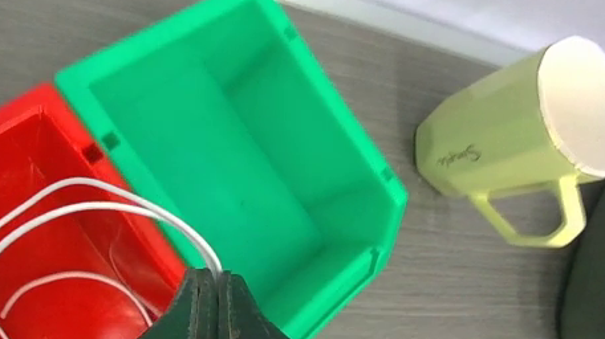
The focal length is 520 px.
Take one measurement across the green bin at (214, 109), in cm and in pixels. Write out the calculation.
Physical size ≈ 18.0 cm
Opposite edges: (152, 25), (352, 295)
Size in the image = √((352 − 152)² + (295 − 25)²) = 336 px
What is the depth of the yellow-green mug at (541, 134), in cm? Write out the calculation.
Physical size ≈ 9.3 cm
Opposite edges: (472, 85), (601, 178)
Size in the image = √((601 − 472)² + (178 − 85)²) = 159 px
Depth = focal length × physical size ÷ size in the image = 520 × 9.3 ÷ 159 = 30.4 cm
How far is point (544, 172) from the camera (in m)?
0.298
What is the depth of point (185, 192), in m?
0.308
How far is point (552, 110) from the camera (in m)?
0.330
